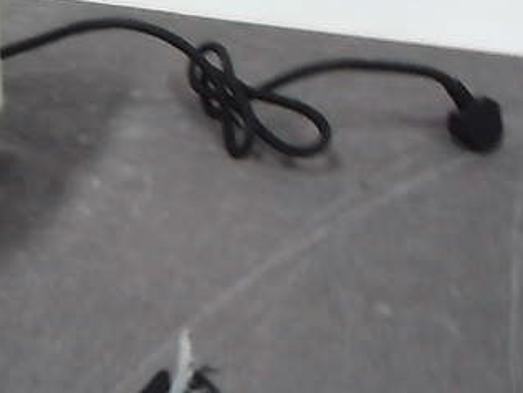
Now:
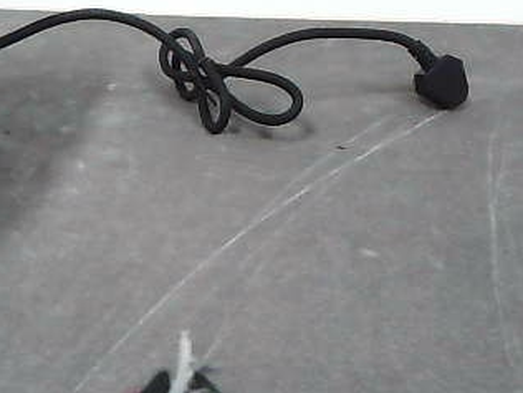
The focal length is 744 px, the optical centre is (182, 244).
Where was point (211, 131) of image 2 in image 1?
[232, 155]
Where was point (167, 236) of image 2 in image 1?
[177, 271]
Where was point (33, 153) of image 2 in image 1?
[48, 164]
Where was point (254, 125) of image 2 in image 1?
[277, 153]
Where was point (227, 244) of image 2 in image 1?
[238, 286]
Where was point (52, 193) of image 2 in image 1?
[63, 211]
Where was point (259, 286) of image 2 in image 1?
[266, 337]
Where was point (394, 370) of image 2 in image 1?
out of view
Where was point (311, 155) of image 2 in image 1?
[333, 191]
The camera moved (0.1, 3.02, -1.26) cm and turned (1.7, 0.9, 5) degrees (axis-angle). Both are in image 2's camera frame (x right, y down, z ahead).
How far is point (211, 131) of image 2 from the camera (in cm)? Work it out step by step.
In image 1: (232, 155)
Lens distortion: small
Corrected for the turn = (232, 155) rotated by (-1.7, -0.9, -5) degrees = (213, 174)
Shift in y = 174 - 131 = 43 px
Pixels from centre = 174 - 244 = -70 px
Depth = (focal length * move down - pixels from centre * move ahead) / shift = (744 * 3.02 - (-70) * (-1.26)) / 43 = (2246.88 - 88.2) / 43 = 2158.68 / 43 = 50.2 cm
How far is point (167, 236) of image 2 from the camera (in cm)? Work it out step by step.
In image 1: (177, 271)
Lens distortion: small
Corrected for the turn = (177, 271) rotated by (-1.7, -0.9, -5) degrees = (169, 294)
Shift in y = 294 - 236 = 58 px
Pixels from centre = 294 - 244 = 50 px
Depth = (focal length * move down - pixels from centre * move ahead) / shift = (744 * 3.02 - 50 * (-1.26)) / 58 = (2246.88 - (-63)) / 58 = 2309.88 / 58 = 39.8 cm
